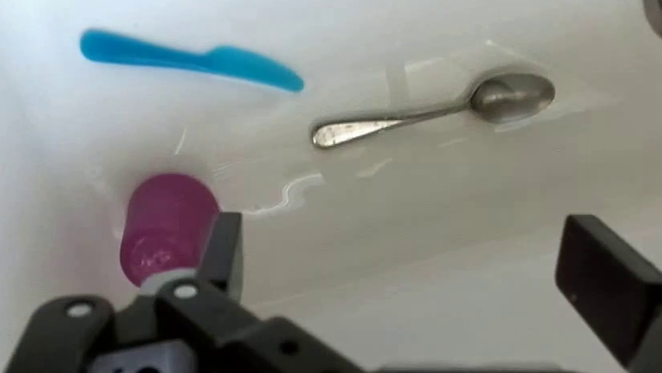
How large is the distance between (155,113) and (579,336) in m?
0.37

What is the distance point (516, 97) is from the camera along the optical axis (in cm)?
50.3

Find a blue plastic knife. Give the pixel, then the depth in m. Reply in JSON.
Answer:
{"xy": [189, 58], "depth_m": 0.453}

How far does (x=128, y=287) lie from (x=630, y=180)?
0.45 m

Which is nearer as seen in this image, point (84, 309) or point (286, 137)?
point (84, 309)

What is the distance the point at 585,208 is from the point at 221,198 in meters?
0.32

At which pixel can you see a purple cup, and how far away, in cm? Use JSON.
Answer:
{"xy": [170, 221], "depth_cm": 42.6}

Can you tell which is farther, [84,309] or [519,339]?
[519,339]

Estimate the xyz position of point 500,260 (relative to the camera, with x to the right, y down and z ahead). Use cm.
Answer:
(14.8, 6.5, 53.2)

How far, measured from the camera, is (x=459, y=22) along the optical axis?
475 mm

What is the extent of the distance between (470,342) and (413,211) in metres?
0.12

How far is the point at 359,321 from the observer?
0.51 metres

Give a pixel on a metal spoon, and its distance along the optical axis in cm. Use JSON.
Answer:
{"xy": [511, 97], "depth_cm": 50.2}

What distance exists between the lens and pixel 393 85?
19.15 inches

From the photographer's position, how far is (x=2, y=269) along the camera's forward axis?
37.4 centimetres

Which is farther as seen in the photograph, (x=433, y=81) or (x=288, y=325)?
(x=433, y=81)

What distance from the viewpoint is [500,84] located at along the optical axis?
497 mm

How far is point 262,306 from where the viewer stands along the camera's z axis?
525 millimetres

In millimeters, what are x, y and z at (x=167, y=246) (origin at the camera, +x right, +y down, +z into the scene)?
(-116, 42, 413)

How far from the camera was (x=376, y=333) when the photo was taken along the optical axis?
50.0 centimetres
